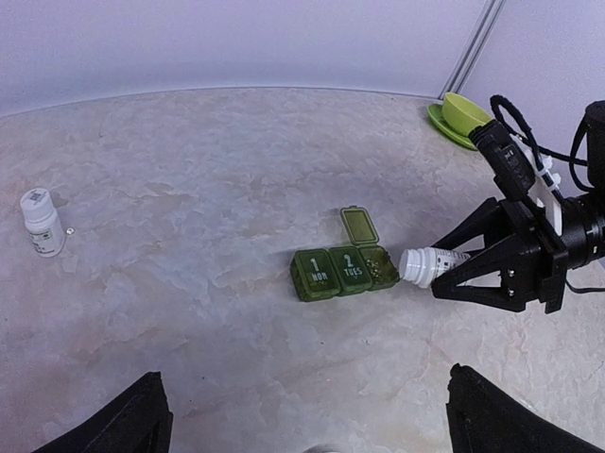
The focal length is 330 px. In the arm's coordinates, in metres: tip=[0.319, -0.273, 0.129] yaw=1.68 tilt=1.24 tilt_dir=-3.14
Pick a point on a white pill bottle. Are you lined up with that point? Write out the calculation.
White pill bottle: pixel (43, 222)
Spot straight below the gripper: (253, 440)
Offset right in the picture ~ -0.177 m
Offset up in the picture ~ 0.113 m
Picture right, in the arm's axes = (cos(yaw), sin(yaw)) = (cos(1.68), sin(1.68)) = (-0.109, 0.994)
Picture up, in the arm's axes = (-sin(yaw), cos(yaw)) = (-0.994, -0.109)
Move = offset right * picture right + offset up * picture up = -0.177 * (-0.109, 0.994) + 0.113 * (-0.994, -0.109) = (-0.093, -0.188) m
New position = tip + move = (0.319, -0.273) + (-0.093, -0.188) = (0.226, -0.461) m
Distance to move = sqrt((-0.093)**2 + (-0.188)**2) = 0.210 m
Lined up (within 0.02 m)? 0.210 >= 0.02, so no
